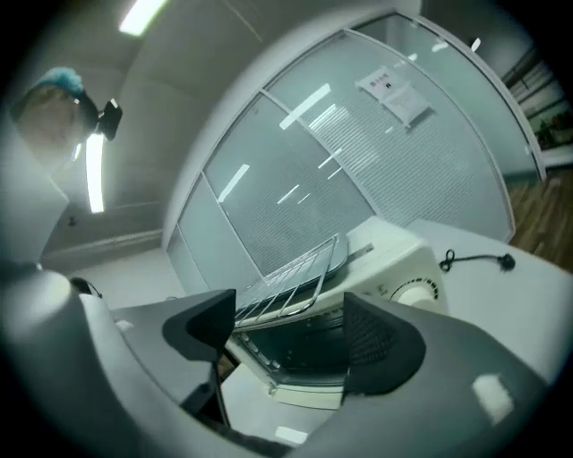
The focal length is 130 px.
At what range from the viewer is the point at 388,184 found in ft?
2.241

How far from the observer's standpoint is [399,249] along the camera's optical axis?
0.347ft

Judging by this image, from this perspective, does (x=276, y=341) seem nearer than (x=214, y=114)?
Yes

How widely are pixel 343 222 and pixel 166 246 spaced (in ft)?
10.401

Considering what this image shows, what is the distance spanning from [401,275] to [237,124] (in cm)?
153.4

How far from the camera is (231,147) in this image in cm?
113.4

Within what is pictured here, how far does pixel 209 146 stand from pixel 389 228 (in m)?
1.770

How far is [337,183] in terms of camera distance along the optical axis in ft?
2.671

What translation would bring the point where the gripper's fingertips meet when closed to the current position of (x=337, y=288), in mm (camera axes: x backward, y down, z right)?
(-20, 10, 57)

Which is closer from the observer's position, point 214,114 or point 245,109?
point 245,109

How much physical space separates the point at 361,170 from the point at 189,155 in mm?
2009

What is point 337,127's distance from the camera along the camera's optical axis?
74.0cm

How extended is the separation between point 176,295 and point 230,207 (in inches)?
92.50

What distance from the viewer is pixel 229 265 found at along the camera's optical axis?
54.58 inches

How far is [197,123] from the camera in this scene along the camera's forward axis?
1302 mm

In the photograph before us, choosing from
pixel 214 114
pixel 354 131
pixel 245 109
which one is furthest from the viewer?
pixel 214 114

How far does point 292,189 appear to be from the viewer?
0.951 metres

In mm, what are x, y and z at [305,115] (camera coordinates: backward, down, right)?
(-805, -804, 120)

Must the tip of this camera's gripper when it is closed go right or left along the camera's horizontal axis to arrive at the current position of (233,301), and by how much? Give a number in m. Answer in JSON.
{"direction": "left", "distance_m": 0.030}

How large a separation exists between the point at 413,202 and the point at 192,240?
7.737 ft

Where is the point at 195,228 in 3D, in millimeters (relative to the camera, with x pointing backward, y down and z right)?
(-1579, 16, -1236)

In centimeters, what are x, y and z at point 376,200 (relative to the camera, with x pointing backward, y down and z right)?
(-72.8, -16.1, 53.0)

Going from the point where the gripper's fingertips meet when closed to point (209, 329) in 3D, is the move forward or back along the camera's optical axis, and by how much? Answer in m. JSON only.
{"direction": "back", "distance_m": 0.053}

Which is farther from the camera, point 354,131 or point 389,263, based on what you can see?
point 354,131

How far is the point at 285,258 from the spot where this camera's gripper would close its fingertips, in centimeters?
98.8

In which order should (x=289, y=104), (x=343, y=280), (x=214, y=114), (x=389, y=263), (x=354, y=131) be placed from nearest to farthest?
1. (x=389, y=263)
2. (x=343, y=280)
3. (x=354, y=131)
4. (x=289, y=104)
5. (x=214, y=114)

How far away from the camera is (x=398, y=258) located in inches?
3.84
